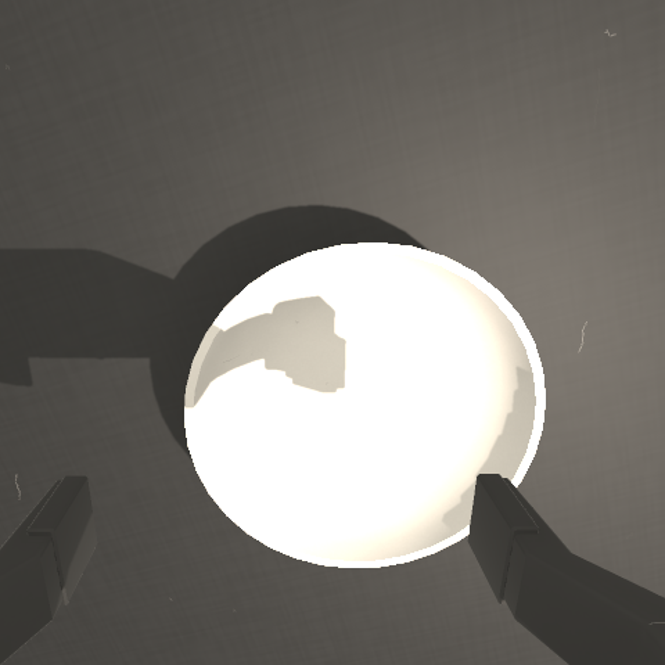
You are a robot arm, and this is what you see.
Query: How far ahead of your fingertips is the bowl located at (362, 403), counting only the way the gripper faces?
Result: Approximately 6.8 cm.
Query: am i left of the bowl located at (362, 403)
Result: Yes.
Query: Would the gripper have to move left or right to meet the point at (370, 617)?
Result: Right.
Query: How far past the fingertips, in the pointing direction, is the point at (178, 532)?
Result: Approximately 7.2 cm.
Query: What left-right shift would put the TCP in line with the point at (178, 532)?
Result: Left 4.5 cm.
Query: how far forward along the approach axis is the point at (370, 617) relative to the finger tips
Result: Approximately 7.0 cm.
